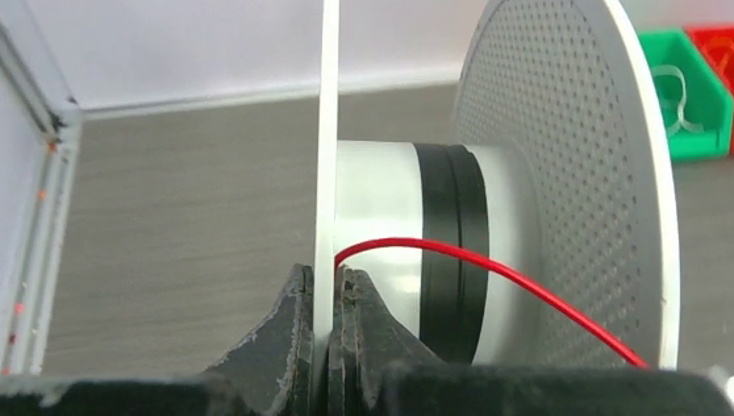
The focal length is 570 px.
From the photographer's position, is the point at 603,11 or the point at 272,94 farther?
the point at 272,94

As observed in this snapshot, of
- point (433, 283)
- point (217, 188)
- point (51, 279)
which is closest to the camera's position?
point (433, 283)

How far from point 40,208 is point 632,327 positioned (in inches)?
29.68

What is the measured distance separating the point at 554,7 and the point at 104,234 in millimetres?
628

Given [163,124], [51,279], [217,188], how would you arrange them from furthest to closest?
[163,124], [217,188], [51,279]

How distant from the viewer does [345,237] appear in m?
0.163

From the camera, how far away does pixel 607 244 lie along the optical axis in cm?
13.9

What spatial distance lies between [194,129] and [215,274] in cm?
23.0

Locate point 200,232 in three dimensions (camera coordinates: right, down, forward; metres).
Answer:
(-0.200, 0.029, 0.674)

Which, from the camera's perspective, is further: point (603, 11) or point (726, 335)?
point (726, 335)

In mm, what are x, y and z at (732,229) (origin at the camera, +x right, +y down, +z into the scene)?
(440, 26, 699)

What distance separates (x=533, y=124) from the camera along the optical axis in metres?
0.179

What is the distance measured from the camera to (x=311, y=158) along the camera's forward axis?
2.437ft

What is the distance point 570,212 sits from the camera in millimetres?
155

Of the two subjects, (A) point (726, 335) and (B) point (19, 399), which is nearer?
(B) point (19, 399)

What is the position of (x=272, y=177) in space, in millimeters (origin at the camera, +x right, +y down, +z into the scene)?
(-121, -39, 724)

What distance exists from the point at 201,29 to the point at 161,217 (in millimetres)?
250

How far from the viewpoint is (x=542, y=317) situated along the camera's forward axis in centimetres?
16.6

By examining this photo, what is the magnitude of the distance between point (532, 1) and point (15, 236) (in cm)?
71.3

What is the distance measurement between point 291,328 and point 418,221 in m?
0.076

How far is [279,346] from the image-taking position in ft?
0.295

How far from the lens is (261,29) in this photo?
2.432ft

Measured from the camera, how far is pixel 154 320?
0.608 meters
